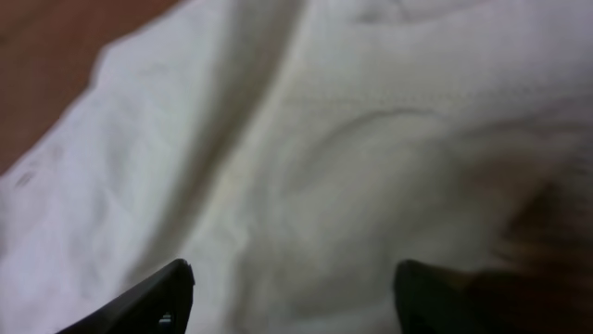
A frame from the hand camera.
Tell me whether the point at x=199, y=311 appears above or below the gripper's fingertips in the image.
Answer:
below
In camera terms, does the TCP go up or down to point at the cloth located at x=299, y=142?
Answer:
up
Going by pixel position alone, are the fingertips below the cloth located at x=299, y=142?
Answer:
yes
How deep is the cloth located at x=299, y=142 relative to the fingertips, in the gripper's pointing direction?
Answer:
roughly 5.5 cm
